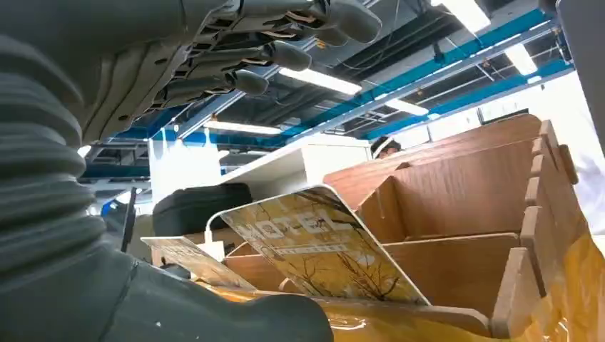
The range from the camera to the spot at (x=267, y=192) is 80.9 cm.
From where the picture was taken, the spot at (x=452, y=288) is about 11.7 cm away.
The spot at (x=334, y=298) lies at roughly 11.0 cm from the camera.
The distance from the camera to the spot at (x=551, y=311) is 9.1 cm.
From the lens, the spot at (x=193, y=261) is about 15.5 cm away.
